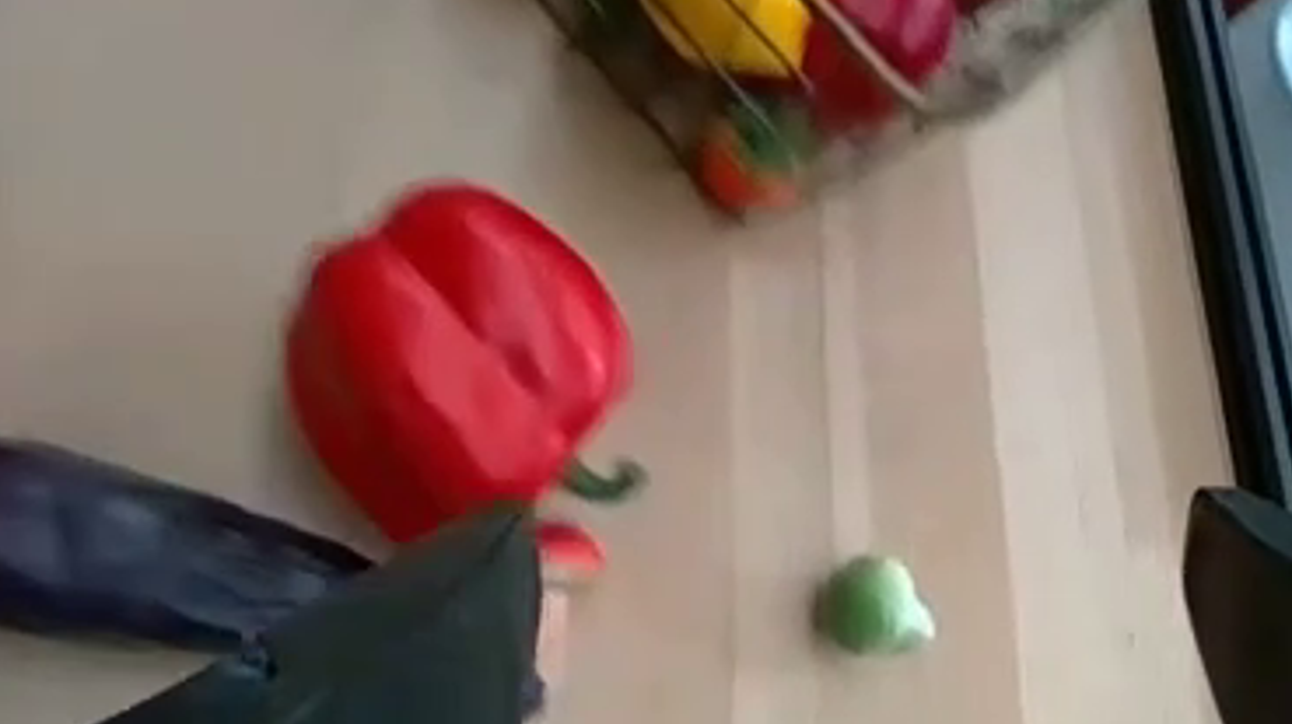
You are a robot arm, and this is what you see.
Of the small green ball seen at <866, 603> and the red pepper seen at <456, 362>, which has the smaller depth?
the red pepper
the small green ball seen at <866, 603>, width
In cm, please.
3.3 cm
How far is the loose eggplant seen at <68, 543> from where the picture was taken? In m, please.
0.241 m
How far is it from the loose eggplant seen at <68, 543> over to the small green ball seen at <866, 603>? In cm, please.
19.7 cm
